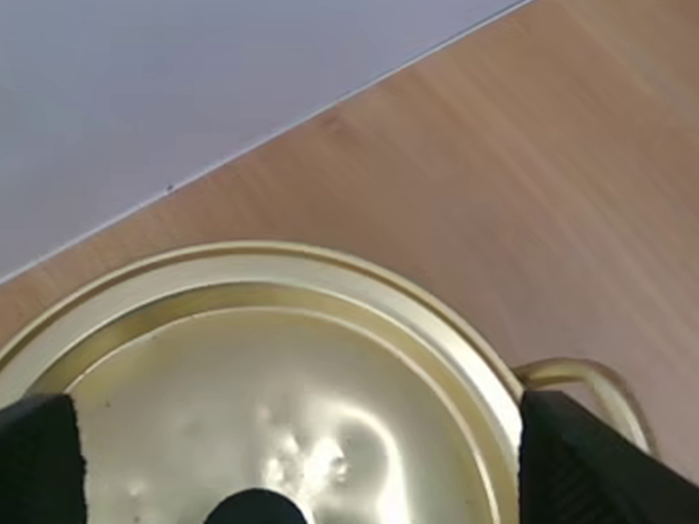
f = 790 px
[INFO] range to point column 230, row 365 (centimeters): 22.2
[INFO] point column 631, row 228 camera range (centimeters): 32.8
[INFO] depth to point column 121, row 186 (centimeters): 28.8
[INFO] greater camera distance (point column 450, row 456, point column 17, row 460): point column 450, row 456
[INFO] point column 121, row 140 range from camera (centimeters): 26.2
